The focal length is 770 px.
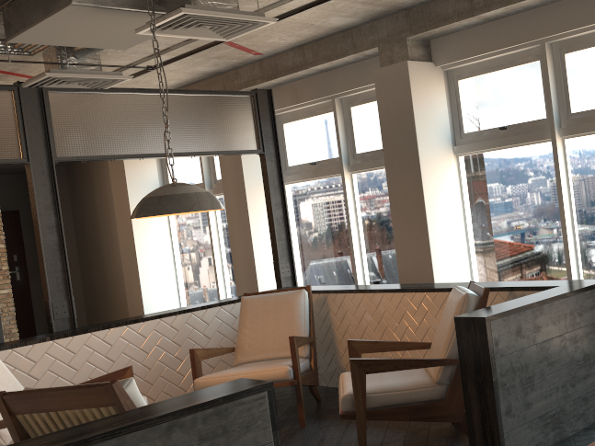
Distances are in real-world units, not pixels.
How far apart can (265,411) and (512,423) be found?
1440mm

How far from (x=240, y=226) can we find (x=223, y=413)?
604 cm

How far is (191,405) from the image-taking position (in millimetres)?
3092

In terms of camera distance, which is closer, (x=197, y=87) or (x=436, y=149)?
(x=436, y=149)

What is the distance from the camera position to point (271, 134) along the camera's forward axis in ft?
27.1

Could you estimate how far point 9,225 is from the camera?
14346mm

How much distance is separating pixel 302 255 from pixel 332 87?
2048mm

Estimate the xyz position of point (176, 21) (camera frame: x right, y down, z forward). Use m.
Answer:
(-0.68, -1.22, 5.18)

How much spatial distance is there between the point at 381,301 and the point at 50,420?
2.91m

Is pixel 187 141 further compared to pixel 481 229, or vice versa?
pixel 187 141

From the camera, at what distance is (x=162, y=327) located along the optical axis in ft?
22.2

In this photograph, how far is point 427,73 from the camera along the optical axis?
673cm

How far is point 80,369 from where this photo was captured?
646 centimetres

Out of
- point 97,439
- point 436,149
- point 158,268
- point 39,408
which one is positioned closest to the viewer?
point 97,439

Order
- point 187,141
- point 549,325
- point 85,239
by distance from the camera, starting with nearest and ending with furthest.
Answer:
point 549,325
point 187,141
point 85,239

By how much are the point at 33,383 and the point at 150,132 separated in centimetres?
237

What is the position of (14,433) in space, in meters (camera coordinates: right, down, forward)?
(-1.06, 0.85, 3.73)

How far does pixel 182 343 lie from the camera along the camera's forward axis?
6.85m

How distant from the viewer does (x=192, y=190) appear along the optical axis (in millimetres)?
4988

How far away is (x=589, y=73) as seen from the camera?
18.4ft

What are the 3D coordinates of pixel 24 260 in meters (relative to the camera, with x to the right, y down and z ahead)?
(-3.99, 0.58, 14.42)

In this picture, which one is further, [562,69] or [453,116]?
[453,116]

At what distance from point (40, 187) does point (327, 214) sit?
267 centimetres
